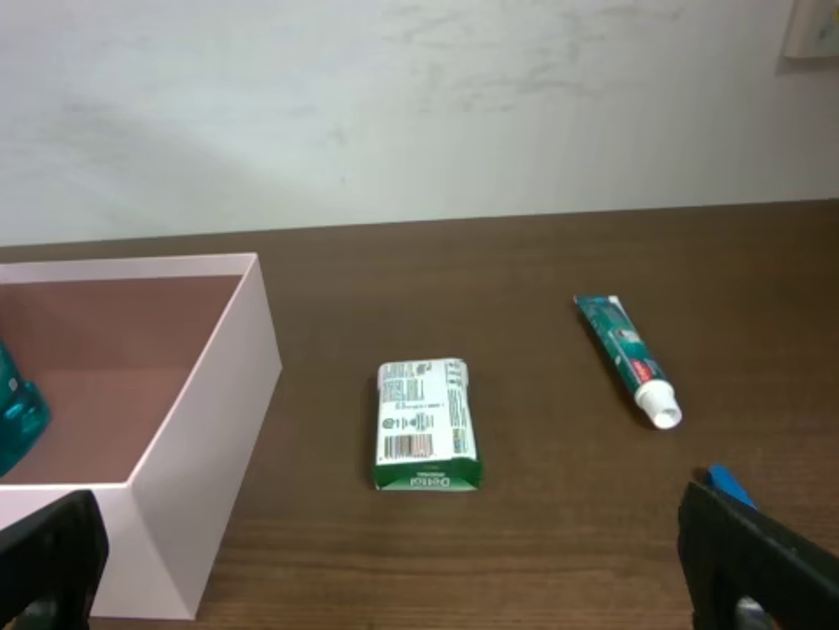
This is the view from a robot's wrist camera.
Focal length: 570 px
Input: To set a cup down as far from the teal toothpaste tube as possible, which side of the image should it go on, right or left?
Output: Left
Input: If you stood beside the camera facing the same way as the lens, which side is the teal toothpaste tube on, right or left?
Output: Right
